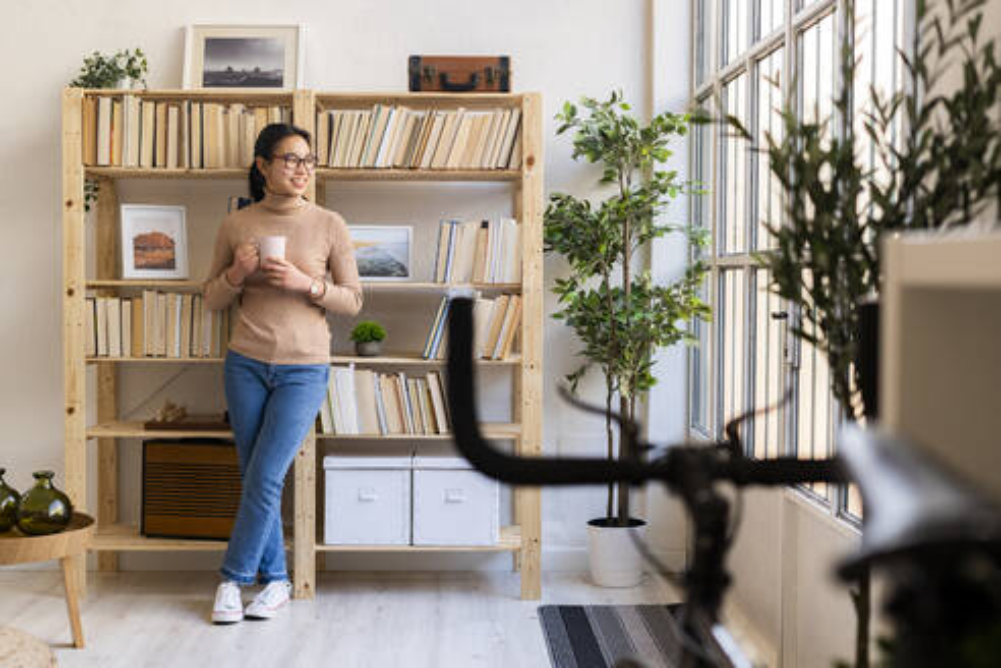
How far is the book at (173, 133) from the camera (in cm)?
397.1
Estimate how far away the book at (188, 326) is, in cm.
399.4
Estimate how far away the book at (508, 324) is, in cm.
393.9
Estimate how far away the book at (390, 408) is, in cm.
396.9
